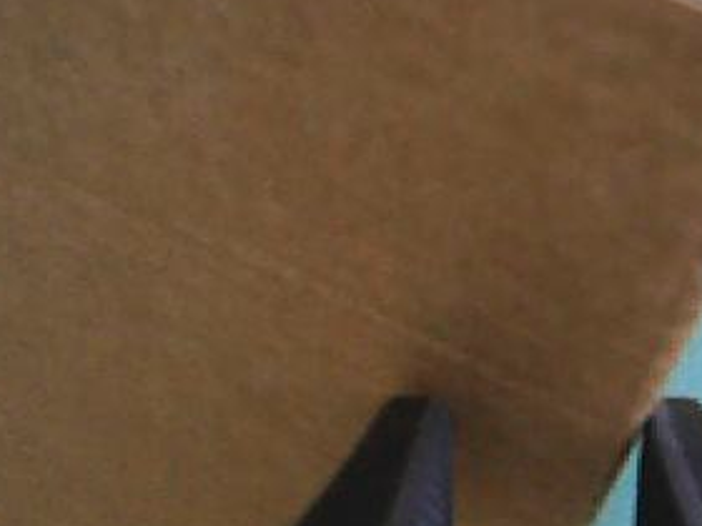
### Where along the depth axis is point (x=231, y=23), counting from the camera?
[A] 171mm
[B] 96mm
B

### What's nearer the camera in this picture, point (x=630, y=46) or point (x=191, y=103)?
[A] point (x=630, y=46)
[B] point (x=191, y=103)
A

### Say the depth of point (x=487, y=196).
[A] 143mm
[B] 95mm
[C] 215mm
B

### Now find how far point (x=487, y=196) is from point (x=249, y=221).
[A] 28mm
[B] 4mm
[C] 7mm
[D] 14mm
A

